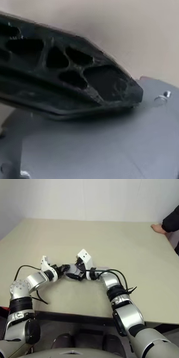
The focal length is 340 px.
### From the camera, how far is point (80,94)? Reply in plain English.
In camera coordinates, point (80,94) has a depth of 10.8 centimetres.

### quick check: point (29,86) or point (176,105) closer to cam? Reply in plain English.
Between point (29,86) and point (176,105), the one closer to the camera is point (29,86).

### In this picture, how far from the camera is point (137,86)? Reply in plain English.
Point (137,86) is at a depth of 12.3 centimetres.

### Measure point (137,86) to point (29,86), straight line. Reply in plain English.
The direct distance between point (137,86) and point (29,86) works out to 4.0 centimetres.

